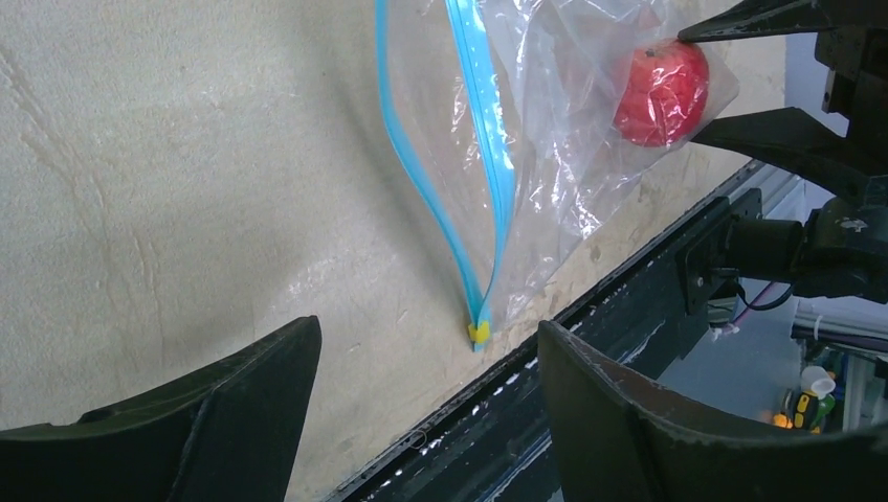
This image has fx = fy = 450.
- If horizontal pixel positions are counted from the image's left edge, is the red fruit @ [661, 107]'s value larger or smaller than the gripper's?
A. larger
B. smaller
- A
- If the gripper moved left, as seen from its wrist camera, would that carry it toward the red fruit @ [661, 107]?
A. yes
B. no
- B
